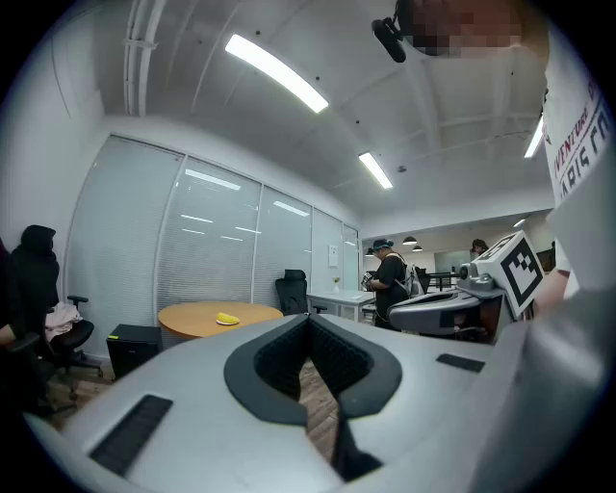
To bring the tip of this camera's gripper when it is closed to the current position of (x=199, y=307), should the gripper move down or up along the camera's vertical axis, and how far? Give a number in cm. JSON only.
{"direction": "down", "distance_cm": 51.0}

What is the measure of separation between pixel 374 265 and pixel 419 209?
2888mm

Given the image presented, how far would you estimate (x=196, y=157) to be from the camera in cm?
133.5

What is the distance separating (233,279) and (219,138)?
192.1 centimetres

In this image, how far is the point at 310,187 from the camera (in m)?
2.79

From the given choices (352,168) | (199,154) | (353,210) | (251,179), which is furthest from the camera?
(353,210)

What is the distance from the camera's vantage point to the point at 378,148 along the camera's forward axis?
8.301 feet

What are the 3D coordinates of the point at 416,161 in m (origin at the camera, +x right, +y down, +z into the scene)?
(2.460, -1.903, 2.587)

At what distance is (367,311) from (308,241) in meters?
2.54

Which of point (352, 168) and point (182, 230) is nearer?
point (182, 230)

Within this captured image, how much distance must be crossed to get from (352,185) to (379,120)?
5.765ft

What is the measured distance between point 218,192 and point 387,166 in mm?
3447

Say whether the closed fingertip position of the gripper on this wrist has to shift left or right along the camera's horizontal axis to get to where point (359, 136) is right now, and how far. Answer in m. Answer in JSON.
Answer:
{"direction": "right", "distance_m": 0.982}

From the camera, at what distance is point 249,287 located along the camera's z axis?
1705 millimetres

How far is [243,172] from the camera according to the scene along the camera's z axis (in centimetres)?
178.5

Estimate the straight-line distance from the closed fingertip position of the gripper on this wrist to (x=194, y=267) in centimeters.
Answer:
169.4

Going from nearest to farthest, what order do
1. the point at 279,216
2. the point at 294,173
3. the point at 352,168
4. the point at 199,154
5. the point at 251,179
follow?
the point at 199,154 → the point at 251,179 → the point at 279,216 → the point at 294,173 → the point at 352,168

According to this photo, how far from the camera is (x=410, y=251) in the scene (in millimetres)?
6982

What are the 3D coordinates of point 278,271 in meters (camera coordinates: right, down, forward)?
(-0.423, 0.378, 2.032)

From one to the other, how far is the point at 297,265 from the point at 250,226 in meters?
0.95

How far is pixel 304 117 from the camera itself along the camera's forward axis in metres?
2.06

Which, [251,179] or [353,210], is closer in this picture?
[251,179]

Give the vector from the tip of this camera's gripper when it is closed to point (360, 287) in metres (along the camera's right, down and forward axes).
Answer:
(1.417, 1.116, 3.638)

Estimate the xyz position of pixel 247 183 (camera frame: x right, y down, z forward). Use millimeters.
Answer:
(-835, -849, 1839)

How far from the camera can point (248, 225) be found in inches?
70.77

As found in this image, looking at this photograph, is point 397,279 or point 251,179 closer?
point 397,279

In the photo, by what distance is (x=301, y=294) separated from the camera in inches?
79.91
